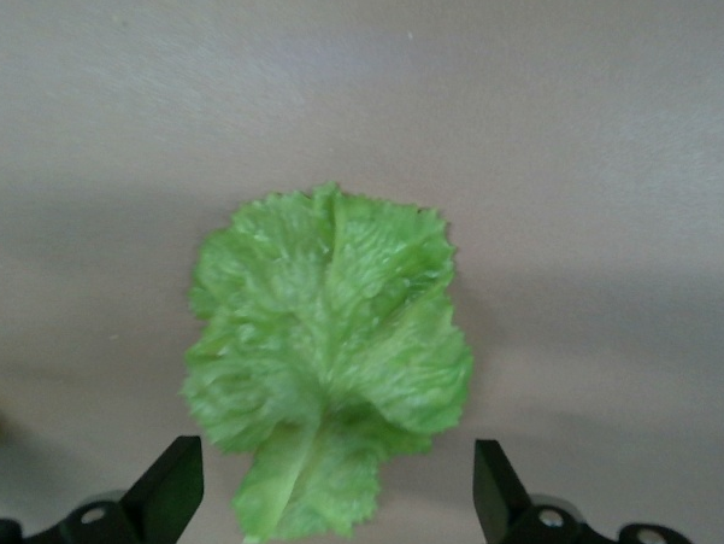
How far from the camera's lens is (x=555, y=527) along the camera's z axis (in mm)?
99

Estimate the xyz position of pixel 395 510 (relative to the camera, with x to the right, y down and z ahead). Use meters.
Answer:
(0.016, 0.110, 0.212)

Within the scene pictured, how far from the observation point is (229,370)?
191 millimetres

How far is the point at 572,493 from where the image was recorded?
0.20 m

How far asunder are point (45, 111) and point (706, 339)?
283mm

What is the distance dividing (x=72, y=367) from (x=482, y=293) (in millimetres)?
189

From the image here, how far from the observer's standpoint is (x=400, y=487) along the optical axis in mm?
209

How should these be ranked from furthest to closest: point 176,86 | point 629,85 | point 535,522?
1. point 176,86
2. point 629,85
3. point 535,522

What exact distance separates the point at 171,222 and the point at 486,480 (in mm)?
156

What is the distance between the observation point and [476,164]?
0.18 m

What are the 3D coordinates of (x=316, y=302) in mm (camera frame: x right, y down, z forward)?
(-18, 12, 188)

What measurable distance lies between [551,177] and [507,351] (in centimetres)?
7.1

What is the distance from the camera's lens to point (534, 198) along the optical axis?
17.8 cm

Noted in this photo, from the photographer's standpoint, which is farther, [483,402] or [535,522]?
[483,402]

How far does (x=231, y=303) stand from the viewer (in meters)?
0.20

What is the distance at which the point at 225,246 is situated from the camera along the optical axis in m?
0.19

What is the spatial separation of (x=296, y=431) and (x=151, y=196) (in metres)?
0.12

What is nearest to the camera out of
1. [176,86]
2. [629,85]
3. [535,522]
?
[535,522]

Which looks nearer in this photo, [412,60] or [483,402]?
[412,60]

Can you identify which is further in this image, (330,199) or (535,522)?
(330,199)

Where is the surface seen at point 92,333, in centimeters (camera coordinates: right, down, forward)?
(-12.2, 2.8, 21.2)

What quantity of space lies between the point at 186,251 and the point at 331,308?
6.8 centimetres

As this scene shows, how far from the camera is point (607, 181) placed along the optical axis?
173mm
